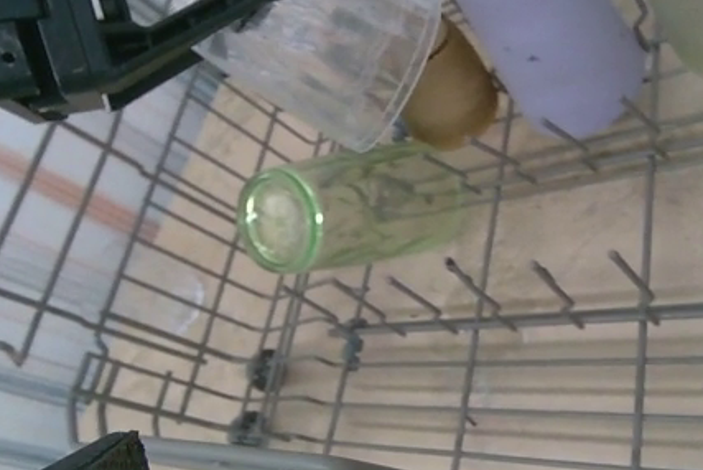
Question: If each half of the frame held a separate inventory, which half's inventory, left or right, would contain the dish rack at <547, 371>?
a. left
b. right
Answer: b

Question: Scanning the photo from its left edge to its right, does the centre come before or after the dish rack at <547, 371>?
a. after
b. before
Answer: b

